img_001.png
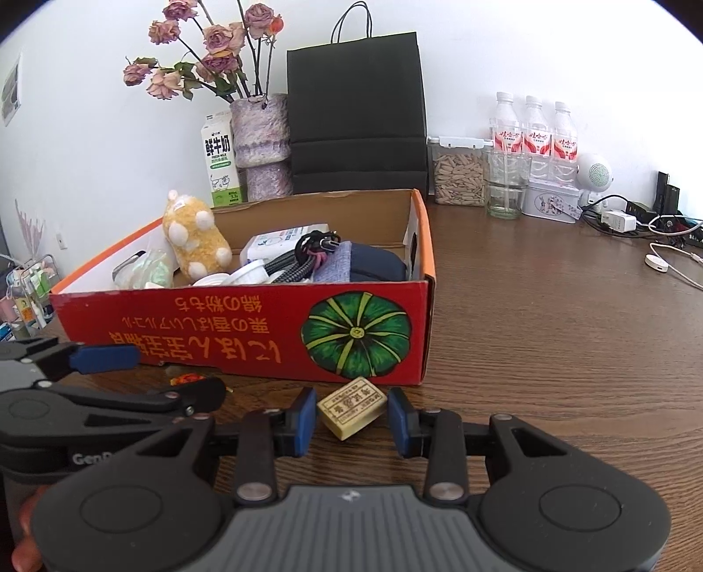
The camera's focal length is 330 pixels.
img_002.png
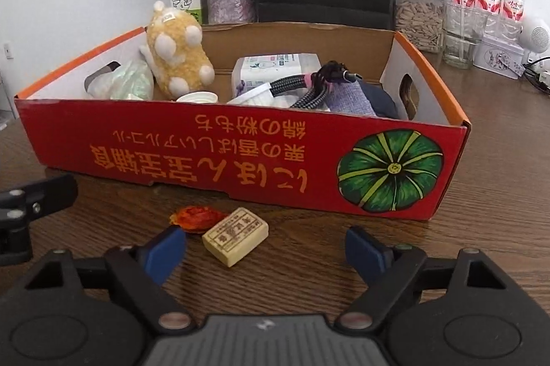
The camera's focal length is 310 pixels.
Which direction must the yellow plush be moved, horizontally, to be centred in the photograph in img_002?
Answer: Right
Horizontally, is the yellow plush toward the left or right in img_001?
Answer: Left
